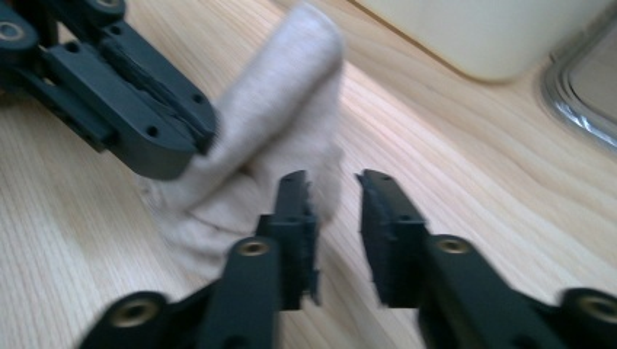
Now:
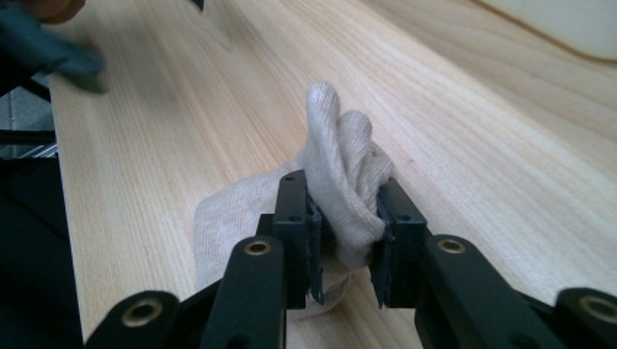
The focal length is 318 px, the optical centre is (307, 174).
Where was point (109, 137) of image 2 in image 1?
out of view
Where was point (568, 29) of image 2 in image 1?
[452, 51]
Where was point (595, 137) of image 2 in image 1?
[476, 141]
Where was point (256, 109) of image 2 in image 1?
hidden
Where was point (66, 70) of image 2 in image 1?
moved
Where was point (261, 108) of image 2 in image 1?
hidden
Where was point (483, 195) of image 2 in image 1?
hidden
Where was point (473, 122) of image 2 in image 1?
[383, 126]
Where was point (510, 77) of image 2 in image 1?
[411, 88]
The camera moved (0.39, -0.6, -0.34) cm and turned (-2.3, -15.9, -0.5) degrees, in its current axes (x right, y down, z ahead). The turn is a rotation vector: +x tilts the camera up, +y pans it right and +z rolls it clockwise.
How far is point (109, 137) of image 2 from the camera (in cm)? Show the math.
In image 1: out of view, so can't triangulate
Depth ≈ 19.1 cm
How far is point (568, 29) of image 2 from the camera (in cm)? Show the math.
In image 1: (452, 51)
Lens distortion: small
Without the rotation = (452, 51) rotated by (2.3, 15.9, 0.5) degrees = (584, 12)
Shift in y = 12 - 29 = -17 px
Pixels from centre = 12 - 174 = -162 px
Depth = (focal length * move down - pixels from centre * move ahead) / shift = (318 * (-0.6) - (-162) * (-0.34)) / (-17) = (-190.8 - 55.08) / (-17) = -245.88 / (-17) = 14.5 cm
